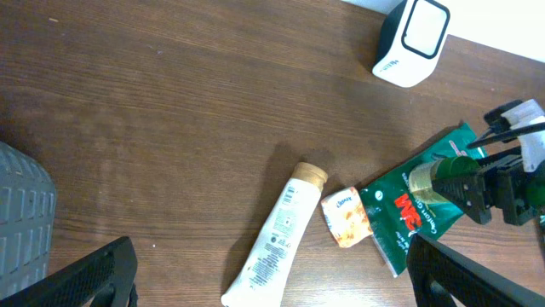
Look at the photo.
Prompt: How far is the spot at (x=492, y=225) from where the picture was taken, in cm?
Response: 52.2 cm

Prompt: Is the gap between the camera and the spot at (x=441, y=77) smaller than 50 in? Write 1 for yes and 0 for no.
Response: 1

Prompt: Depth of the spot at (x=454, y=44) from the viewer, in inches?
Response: 22.4 in

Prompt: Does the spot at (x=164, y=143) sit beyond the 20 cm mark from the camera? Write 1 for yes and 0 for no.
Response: 1

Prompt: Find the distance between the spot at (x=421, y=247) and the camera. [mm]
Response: 88 mm

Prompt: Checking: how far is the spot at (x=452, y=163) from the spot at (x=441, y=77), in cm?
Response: 23.5 cm

